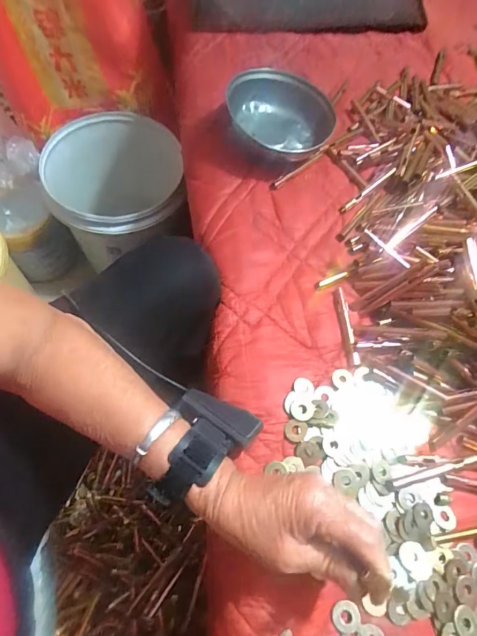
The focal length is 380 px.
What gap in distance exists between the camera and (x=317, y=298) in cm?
42.6

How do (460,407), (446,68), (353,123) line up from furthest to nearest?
1. (446,68)
2. (353,123)
3. (460,407)

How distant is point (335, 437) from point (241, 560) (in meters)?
0.134

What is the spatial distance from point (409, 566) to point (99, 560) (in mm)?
423

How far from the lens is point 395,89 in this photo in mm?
573

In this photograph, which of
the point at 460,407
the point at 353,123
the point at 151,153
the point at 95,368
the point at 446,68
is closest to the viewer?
the point at 95,368

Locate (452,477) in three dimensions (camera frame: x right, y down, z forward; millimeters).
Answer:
(196, 146, 352)

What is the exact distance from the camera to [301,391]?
0.377 metres

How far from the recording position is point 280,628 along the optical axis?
302mm

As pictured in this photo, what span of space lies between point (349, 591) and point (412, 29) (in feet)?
2.551

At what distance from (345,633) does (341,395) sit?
7.49 inches

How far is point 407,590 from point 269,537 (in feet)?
0.502

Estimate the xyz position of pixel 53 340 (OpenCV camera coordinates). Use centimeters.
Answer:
(-14.2, 1.7, 29.4)

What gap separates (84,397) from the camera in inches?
11.38

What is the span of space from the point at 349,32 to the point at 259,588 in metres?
0.756

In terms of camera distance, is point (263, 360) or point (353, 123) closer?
point (263, 360)

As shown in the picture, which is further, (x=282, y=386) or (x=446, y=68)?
(x=446, y=68)

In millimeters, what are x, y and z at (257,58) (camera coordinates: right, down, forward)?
(31, -418, 619)

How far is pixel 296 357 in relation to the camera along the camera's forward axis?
0.395 metres

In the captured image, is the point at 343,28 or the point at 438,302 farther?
the point at 343,28

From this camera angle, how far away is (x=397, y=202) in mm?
474

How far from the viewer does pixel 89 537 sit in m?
0.583

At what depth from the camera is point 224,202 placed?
468 mm
